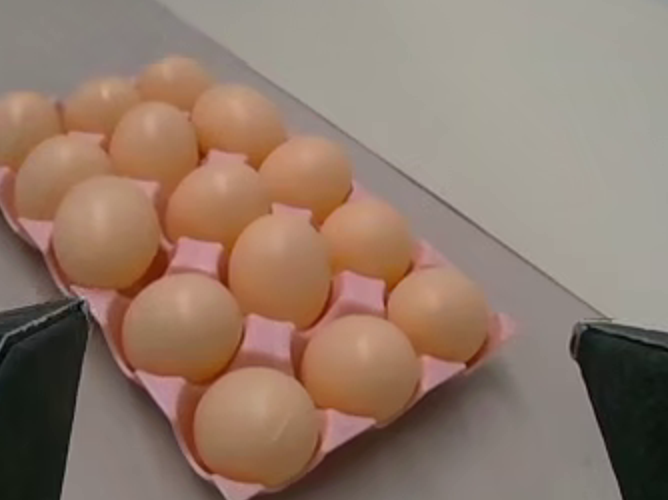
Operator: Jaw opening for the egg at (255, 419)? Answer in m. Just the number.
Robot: 0.039
